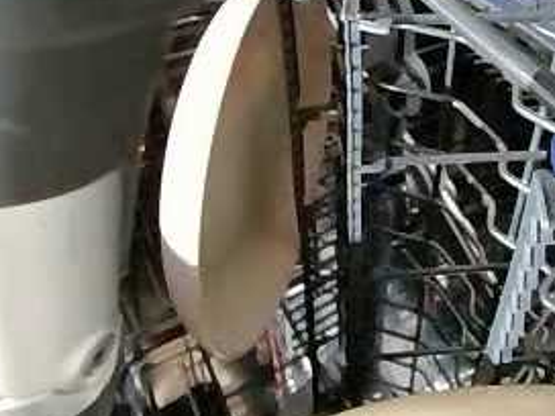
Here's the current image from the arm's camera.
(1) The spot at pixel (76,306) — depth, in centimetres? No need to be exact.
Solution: ~9 centimetres
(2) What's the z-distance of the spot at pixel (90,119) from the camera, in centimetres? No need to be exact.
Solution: ~7 centimetres
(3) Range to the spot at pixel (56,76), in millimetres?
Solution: ~64 millimetres
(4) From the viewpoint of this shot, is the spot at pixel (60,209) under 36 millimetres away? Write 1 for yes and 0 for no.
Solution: 0
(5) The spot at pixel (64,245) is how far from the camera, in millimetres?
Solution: ~82 millimetres
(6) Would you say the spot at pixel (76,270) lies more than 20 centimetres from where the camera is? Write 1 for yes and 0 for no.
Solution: 0
